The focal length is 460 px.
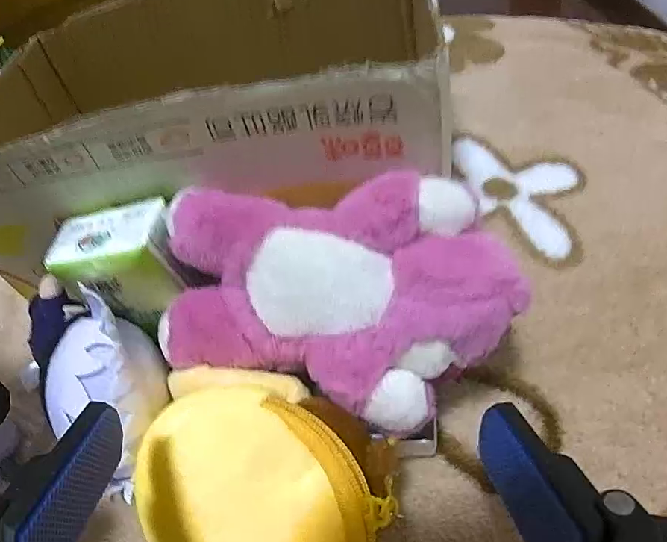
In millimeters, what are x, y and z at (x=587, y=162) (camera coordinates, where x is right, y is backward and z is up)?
(142, -223, 60)

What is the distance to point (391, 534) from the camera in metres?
0.140

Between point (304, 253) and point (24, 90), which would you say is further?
point (24, 90)

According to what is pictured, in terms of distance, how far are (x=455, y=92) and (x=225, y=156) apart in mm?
203

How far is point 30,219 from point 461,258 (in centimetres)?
17.4

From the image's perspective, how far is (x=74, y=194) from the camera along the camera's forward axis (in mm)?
155

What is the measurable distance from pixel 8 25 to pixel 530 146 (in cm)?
165.8

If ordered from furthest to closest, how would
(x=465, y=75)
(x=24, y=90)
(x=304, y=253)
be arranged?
(x=465, y=75)
(x=24, y=90)
(x=304, y=253)

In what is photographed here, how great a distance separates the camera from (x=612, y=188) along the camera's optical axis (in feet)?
0.685

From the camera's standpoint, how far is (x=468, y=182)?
0.233 metres

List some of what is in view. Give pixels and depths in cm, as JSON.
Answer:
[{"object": "open cardboard box", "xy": [229, 112], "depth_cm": 12.5}, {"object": "yellow plush pouch", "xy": [259, 522], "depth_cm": 10.8}, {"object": "green carton", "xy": [117, 261], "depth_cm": 14.1}]

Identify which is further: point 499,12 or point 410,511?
point 499,12

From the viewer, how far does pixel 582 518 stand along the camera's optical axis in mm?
64

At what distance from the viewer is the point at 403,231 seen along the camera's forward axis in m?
0.131

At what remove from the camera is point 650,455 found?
13.3cm

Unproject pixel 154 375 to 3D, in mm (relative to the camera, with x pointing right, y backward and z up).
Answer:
(-61, -146, -36)

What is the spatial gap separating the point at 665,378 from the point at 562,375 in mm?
49

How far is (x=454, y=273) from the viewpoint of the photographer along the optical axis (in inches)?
4.89
